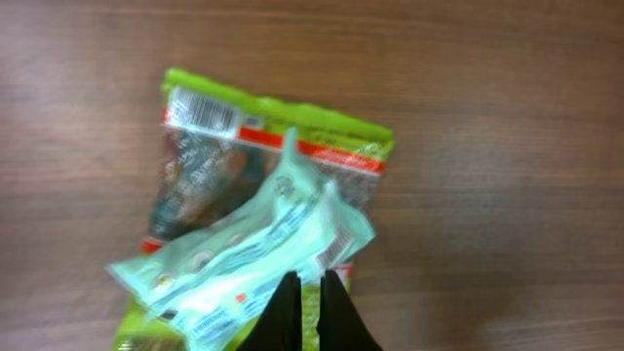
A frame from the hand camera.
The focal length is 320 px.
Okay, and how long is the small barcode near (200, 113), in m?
I'd say 0.041 m.
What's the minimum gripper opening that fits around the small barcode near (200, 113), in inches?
Roughly 0.8 in.
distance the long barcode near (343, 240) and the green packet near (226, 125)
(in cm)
That's roughly 10.0 cm.
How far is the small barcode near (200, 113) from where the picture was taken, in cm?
That's 19.2 cm.
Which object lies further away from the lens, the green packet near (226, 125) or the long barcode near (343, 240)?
Looks like the green packet.
